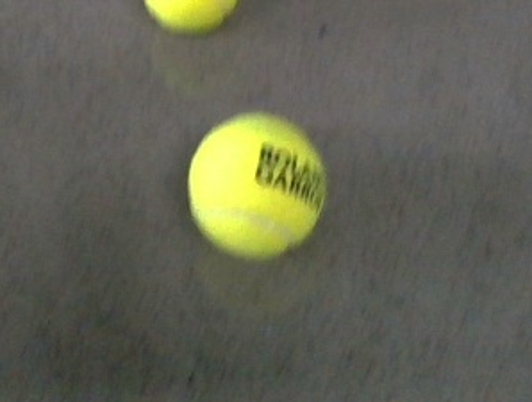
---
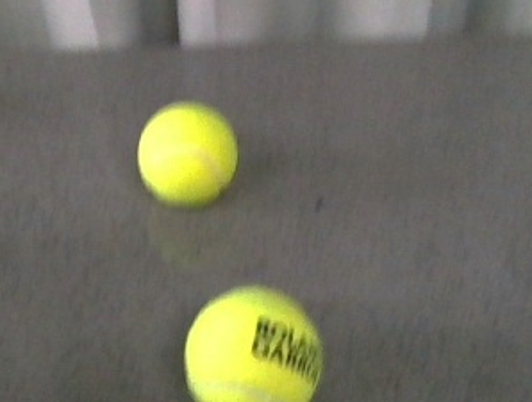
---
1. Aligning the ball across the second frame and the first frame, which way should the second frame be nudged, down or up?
up
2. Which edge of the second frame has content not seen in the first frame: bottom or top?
top
